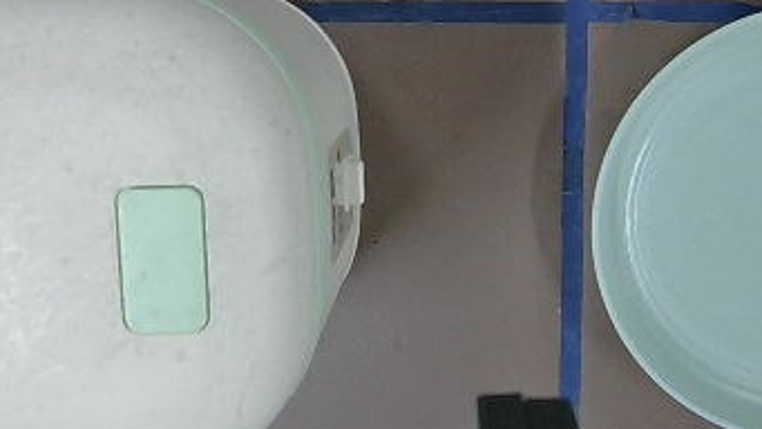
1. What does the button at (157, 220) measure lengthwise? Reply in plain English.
Best guess, 4.5 cm.
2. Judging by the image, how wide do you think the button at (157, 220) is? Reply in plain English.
Approximately 2.6 cm.
